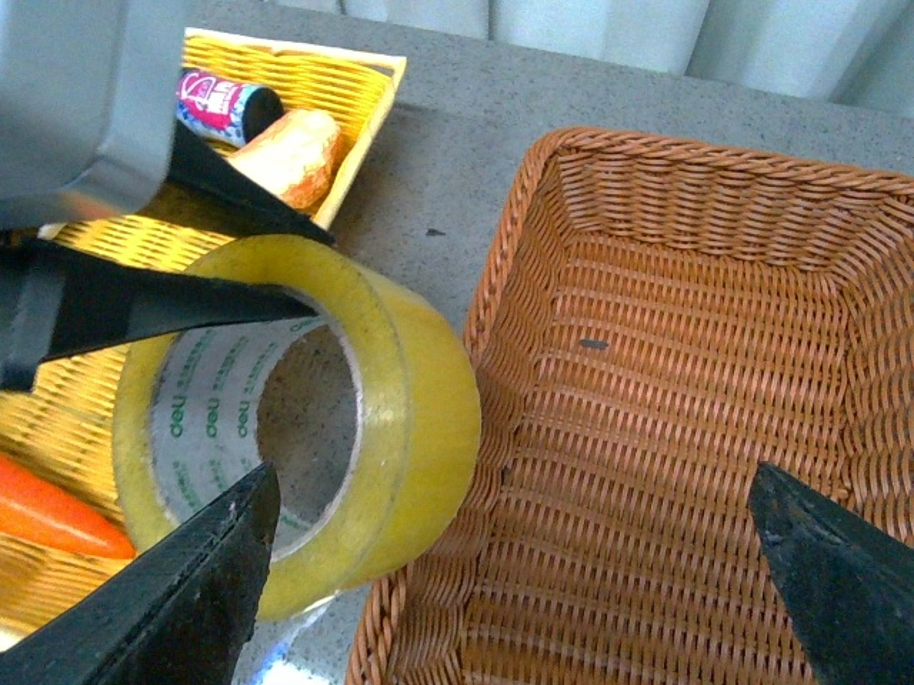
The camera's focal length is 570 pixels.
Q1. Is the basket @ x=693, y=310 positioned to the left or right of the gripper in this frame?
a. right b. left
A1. a. right

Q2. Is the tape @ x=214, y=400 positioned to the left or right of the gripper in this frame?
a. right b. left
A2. b. left

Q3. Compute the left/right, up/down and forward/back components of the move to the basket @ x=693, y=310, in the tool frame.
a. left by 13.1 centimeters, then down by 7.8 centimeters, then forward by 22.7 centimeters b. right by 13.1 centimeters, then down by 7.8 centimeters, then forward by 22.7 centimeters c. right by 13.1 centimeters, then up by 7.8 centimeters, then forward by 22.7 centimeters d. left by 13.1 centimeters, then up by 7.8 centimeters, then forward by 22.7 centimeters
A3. b. right by 13.1 centimeters, then down by 7.8 centimeters, then forward by 22.7 centimeters

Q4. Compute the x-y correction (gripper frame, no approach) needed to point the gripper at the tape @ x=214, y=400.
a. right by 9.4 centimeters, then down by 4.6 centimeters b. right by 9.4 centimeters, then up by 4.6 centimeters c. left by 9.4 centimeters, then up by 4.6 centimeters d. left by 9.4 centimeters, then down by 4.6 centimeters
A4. d. left by 9.4 centimeters, then down by 4.6 centimeters

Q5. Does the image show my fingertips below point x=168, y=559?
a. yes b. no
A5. b. no

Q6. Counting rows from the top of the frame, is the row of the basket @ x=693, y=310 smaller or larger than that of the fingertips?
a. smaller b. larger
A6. a. smaller

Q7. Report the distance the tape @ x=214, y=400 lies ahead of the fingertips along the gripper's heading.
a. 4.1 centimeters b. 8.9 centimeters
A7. b. 8.9 centimeters

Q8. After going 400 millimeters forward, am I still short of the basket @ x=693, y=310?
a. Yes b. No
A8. b. No

